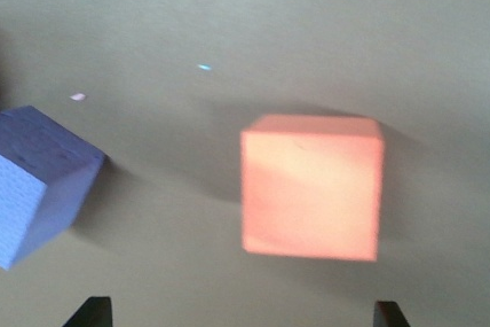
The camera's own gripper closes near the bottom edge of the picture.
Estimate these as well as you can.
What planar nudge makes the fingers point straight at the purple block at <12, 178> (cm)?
Left 12.2 centimeters and up 4.5 centimeters.
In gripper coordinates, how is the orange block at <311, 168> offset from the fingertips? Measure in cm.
Right 2.9 centimeters, up 5.3 centimeters and forward 4.2 centimeters.
